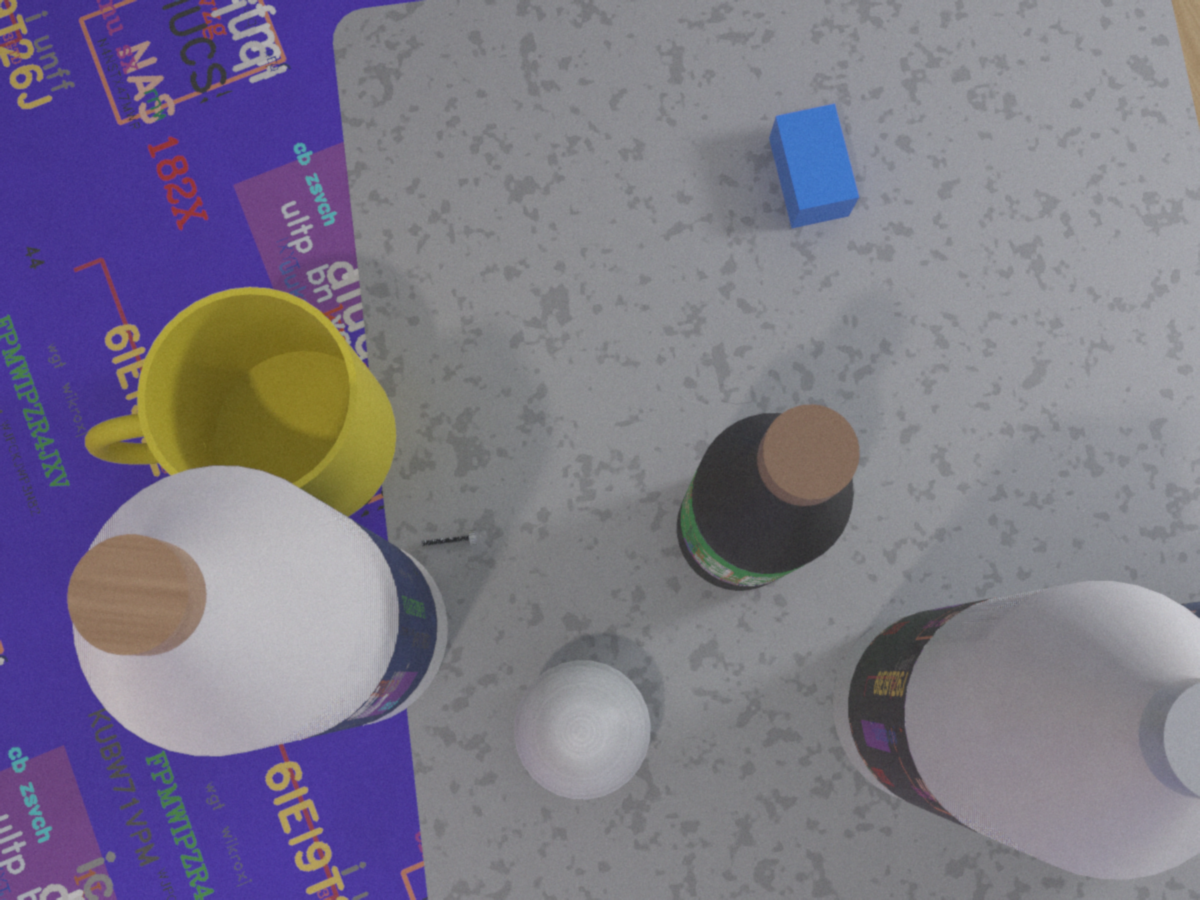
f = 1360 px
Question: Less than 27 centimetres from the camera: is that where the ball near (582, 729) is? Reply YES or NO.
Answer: NO

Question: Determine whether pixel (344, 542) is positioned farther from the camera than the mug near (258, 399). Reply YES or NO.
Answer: NO

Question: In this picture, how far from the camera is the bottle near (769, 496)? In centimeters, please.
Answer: The bottle near (769, 496) sits about 44.9 centimetres away.

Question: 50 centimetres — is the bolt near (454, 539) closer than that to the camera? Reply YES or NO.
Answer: NO

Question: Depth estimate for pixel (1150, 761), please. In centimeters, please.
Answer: Close to 34.2 centimetres.

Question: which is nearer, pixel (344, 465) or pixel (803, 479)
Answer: Pixel (803, 479).

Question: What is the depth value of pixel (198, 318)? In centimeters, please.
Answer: 57.0 centimetres, roughly.

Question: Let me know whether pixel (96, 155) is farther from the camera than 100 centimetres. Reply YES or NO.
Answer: NO

